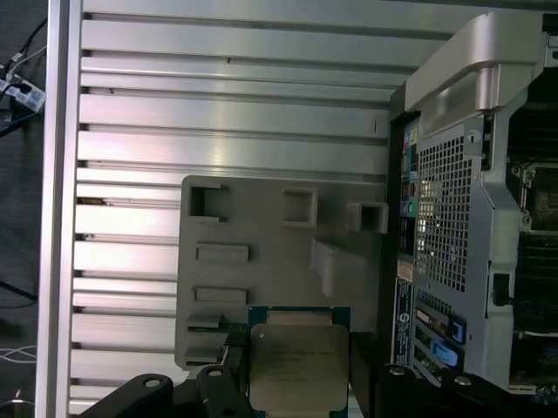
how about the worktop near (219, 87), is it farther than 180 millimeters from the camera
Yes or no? Yes
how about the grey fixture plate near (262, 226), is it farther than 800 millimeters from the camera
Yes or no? No
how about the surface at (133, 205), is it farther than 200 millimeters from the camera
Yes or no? Yes
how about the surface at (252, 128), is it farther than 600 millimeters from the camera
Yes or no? No
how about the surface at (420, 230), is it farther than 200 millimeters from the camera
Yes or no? Yes
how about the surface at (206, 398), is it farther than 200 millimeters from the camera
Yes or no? No
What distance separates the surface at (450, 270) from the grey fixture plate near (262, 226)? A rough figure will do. I get 185 millimeters.
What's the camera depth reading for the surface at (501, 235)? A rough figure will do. It's roughly 206 millimeters from the lens.
